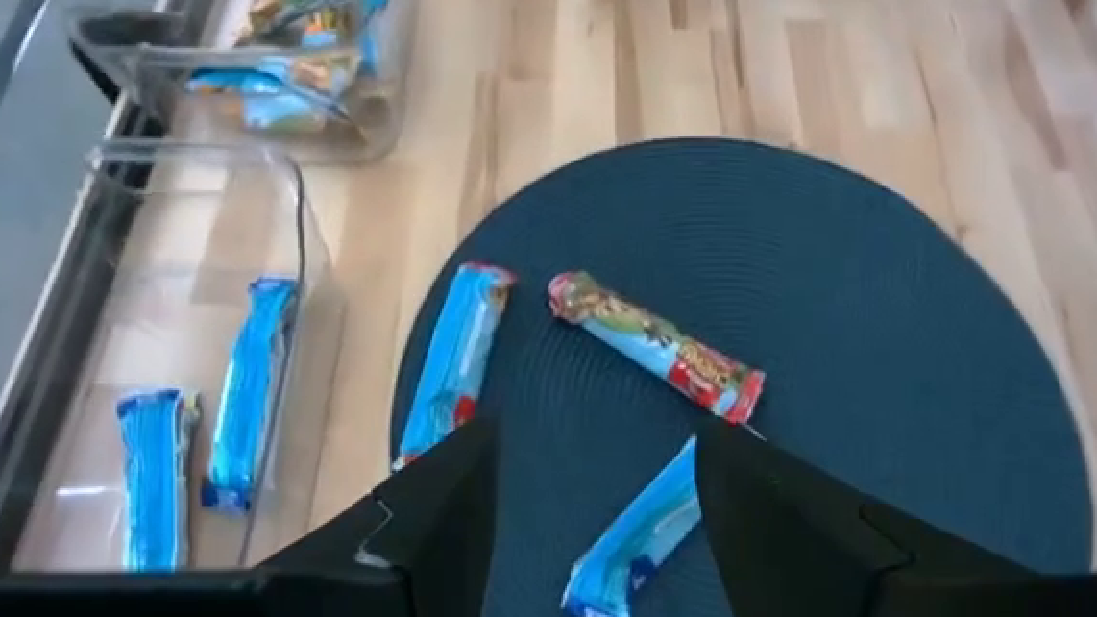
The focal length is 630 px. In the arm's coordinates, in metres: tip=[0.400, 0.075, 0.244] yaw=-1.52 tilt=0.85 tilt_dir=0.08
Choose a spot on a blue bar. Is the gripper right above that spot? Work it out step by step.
Blue bar: at (454, 362)
Going straight down, the gripper lands at: (578, 589)
Offset right in the picture ≈ -0.063 m
Offset up in the picture ≈ 0.112 m
Picture right, in the arm's axes = (cos(yaw), sin(yaw)) = (cos(-1.52), sin(-1.52)) = (0.051, -0.999)
Picture up, in the arm's axes = (-sin(yaw), cos(yaw)) = (0.999, 0.051)
Move = offset right × picture right + offset up × picture up = -0.063 × (0.051, -0.999) + 0.112 × (0.999, 0.051) = (0.109, 0.069) m
Target = tip + move = (0.400, 0.075) + (0.109, 0.069) = (0.509, 0.144) m
Distance to move = √(0.109² + 0.069²) = 0.129 m
Lined up (within 0.02 m)? 0.129 ≥ 0.02, so no
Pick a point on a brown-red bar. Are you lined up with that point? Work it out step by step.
Brown-red bar: at (656, 346)
Going straight down, the gripper lands at: (578, 589)
Offset right in the picture ≈ 0.045 m
Offset up in the picture ≈ 0.122 m
Picture right, in the arm's axes = (cos(yaw), sin(yaw)) = (cos(-1.52), sin(-1.52)) = (0.051, -0.999)
Picture up, in the arm's axes = (-sin(yaw), cos(yaw)) = (0.999, 0.051)
Move = offset right × picture right + offset up × picture up = 0.045 × (0.051, -0.999) + 0.122 × (0.999, 0.051) = (0.124, -0.039) m
Target = tip + move = (0.400, 0.075) + (0.124, -0.039) = (0.524, 0.036) m
Distance to move = √(0.124² + (-0.039)²) = 0.130 m
Lined up (within 0.02 m)? 0.130 ≥ 0.02, so no
